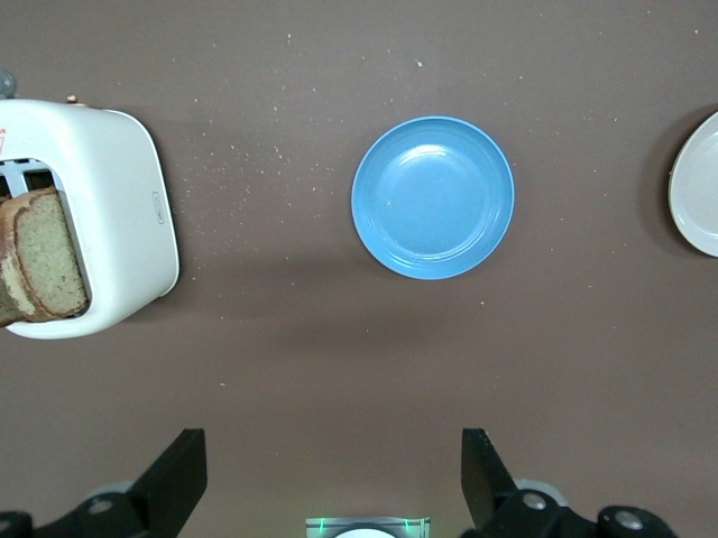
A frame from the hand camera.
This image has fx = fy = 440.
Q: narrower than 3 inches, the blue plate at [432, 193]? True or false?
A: False.
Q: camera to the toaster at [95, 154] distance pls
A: 40.1 centimetres.
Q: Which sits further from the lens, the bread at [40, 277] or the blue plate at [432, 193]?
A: The blue plate.
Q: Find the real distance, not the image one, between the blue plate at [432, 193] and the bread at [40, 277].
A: 41.2 centimetres.
